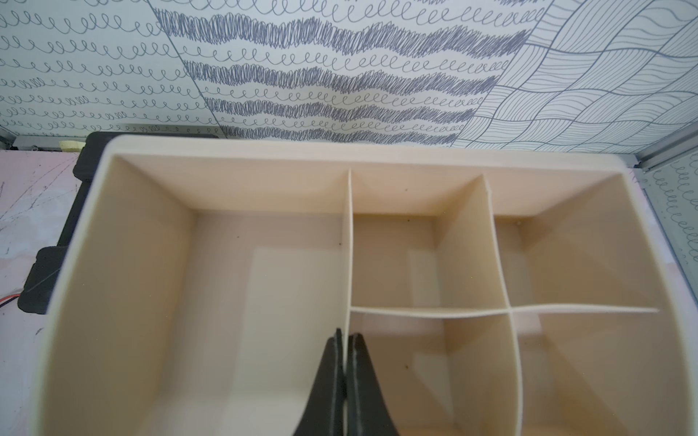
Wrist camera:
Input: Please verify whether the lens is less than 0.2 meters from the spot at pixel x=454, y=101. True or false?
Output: false
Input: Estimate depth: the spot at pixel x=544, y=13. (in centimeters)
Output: 25.7 centimeters
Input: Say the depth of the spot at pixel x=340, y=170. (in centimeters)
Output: 11.3 centimeters
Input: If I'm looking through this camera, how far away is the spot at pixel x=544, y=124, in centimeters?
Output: 40.5 centimeters
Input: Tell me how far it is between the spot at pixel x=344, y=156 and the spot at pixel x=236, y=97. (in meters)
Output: 0.324 meters
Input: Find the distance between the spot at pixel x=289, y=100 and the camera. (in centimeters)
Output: 36.2 centimeters
